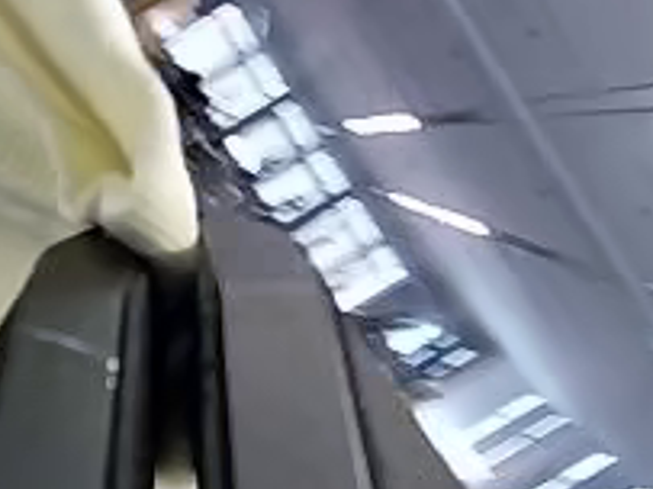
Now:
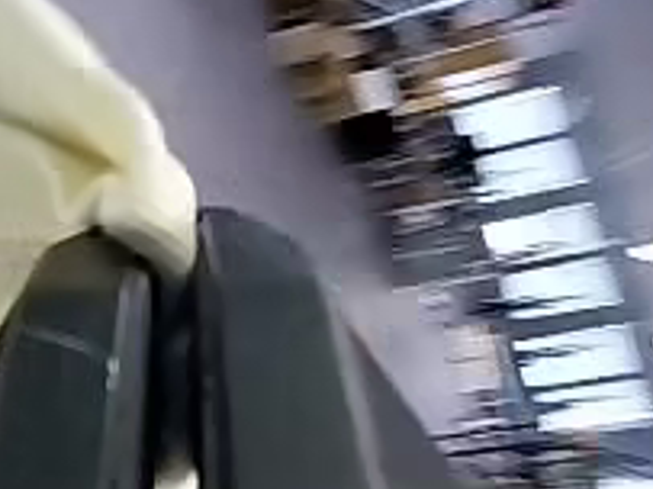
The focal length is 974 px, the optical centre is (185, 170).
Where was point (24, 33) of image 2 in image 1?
moved
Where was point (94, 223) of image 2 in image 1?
on the gripper
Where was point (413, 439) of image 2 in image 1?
on the gripper
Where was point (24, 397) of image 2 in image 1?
on the gripper
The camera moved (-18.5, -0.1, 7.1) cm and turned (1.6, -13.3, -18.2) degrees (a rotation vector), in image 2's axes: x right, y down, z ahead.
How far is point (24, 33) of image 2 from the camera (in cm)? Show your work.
In image 1: it moved, so can't triangulate
Depth by eye ≈ 8.9 cm
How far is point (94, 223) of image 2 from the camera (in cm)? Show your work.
In image 1: it moves with the camera, so can't triangulate
Depth by eye ≈ 8.7 cm
